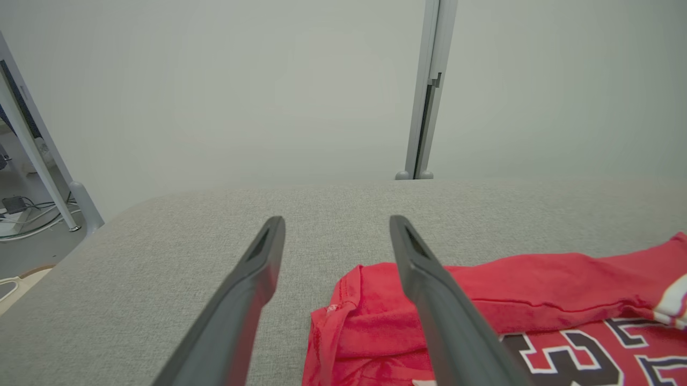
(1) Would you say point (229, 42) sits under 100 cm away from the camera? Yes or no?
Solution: Yes
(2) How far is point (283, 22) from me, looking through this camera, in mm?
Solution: ~580 mm
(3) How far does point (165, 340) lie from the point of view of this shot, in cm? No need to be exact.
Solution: ~20 cm
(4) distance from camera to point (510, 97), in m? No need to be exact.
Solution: ~0.69 m
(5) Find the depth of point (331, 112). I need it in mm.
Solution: ~689 mm
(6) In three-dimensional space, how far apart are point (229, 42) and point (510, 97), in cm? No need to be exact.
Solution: ~71 cm
